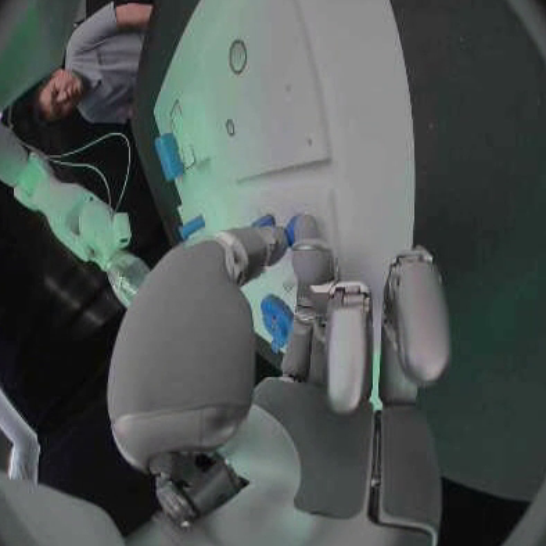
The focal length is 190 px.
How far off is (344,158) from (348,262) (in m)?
0.062

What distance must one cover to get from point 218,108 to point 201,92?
0.044 metres

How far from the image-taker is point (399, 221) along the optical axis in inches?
3.83

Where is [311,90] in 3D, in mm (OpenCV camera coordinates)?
(23, -88, 91)

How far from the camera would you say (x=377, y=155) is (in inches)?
3.55

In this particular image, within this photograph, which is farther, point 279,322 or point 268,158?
point 279,322

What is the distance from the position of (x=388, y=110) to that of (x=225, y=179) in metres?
0.175

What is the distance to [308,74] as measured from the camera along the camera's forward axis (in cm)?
8.6

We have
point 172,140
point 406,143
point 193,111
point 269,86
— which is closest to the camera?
point 406,143

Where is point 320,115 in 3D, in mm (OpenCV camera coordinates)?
(29, -77, 96)

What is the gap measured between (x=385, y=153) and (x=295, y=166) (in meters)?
0.066

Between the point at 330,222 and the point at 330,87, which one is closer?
the point at 330,87

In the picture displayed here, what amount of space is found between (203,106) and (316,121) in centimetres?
14.7

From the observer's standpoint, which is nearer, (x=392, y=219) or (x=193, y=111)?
(x=392, y=219)

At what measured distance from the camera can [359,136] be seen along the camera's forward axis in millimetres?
92

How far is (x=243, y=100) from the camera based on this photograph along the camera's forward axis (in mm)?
125

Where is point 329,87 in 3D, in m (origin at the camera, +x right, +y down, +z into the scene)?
(0.034, -0.089, 0.089)

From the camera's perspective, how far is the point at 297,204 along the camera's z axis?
0.460 feet

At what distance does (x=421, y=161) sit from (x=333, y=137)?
55 mm

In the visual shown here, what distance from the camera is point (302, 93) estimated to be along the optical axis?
9.5cm

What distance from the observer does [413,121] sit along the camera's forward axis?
6.8 cm

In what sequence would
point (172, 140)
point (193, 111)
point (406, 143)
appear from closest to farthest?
point (406, 143)
point (193, 111)
point (172, 140)

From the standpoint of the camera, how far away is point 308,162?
124 mm
